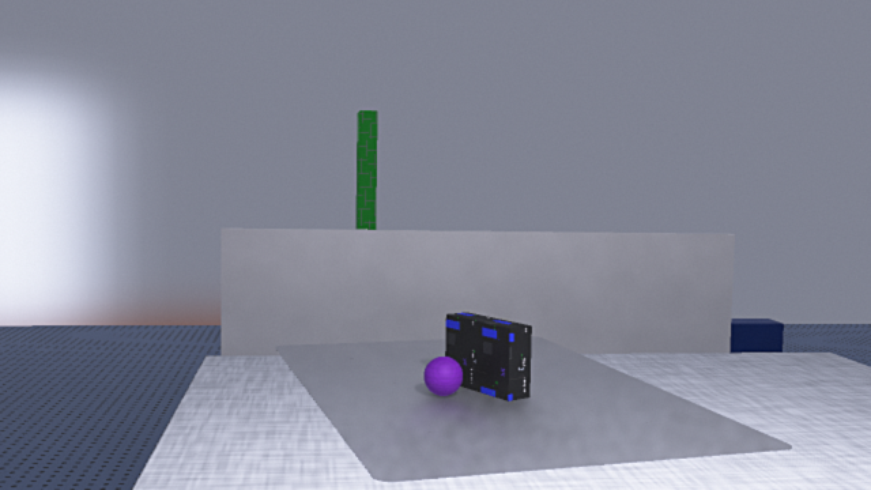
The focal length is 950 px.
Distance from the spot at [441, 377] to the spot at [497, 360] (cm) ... 6
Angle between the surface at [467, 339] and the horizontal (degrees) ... 90
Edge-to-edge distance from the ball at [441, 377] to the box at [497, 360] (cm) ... 2
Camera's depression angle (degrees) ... 5
